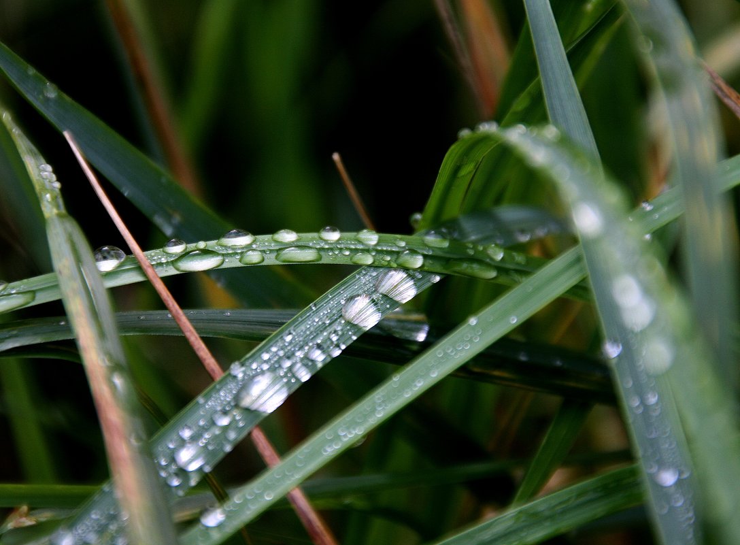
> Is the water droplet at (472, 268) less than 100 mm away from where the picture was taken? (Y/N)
Y.
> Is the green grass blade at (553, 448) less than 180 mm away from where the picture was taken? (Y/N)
Y.
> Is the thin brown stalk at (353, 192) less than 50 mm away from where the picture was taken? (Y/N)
N.
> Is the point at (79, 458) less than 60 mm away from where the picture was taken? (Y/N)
N.
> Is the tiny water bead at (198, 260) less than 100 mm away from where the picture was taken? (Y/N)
Y.
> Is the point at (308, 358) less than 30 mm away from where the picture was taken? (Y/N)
N.
